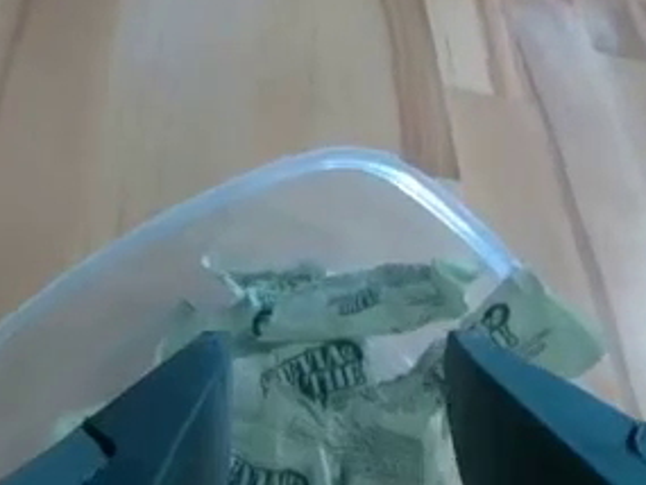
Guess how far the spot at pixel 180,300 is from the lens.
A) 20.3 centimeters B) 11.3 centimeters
A) 20.3 centimeters
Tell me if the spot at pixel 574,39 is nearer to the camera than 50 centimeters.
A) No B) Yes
B) Yes
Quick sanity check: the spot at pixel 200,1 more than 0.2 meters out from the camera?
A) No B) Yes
B) Yes
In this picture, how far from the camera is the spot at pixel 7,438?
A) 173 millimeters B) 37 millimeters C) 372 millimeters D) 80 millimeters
A) 173 millimeters
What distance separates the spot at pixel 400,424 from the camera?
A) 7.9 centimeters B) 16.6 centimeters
B) 16.6 centimeters
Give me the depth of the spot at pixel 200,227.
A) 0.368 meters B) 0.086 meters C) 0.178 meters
C) 0.178 meters
